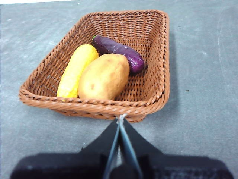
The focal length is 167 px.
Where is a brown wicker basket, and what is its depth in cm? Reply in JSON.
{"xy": [148, 41], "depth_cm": 38.2}
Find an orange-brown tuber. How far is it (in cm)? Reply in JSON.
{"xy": [104, 76], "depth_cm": 22.1}
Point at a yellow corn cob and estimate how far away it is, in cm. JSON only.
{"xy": [76, 68], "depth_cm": 26.0}
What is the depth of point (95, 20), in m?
0.39
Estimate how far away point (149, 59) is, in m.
0.31
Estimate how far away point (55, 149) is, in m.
0.22
